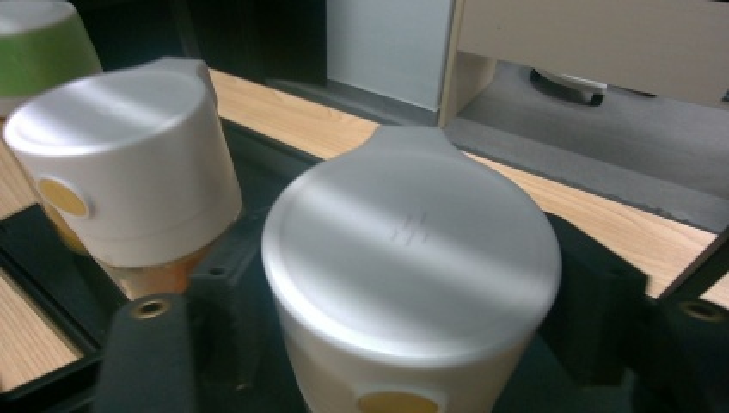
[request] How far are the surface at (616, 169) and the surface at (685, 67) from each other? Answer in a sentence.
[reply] I get 43.9 cm.
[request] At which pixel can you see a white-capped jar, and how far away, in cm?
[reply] (413, 258), 7.3 cm
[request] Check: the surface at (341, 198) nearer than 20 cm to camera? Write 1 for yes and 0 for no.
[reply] 1
